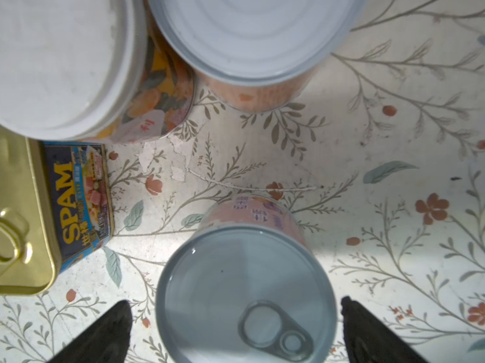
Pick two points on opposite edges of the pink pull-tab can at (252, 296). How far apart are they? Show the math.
Actual size ~ 6.6 cm
Opposite edges: (165, 347), (317, 260)
Size in the image = sqrt((317 - 165)**2 + (347 - 260)**2) = 175 px
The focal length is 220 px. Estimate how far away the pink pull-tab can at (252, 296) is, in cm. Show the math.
Distance from the camera = focal length * actual size / size in the image = 220 * 6.6 / 175 = 8.3 cm
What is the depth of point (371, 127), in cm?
13.1
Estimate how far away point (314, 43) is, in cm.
7.1
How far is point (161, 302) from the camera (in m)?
0.082
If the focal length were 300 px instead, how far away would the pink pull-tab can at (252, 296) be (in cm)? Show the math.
Distance from the camera = focal length * actual size / size in the image = 300 * 6.6 / 175 = 11.3 cm
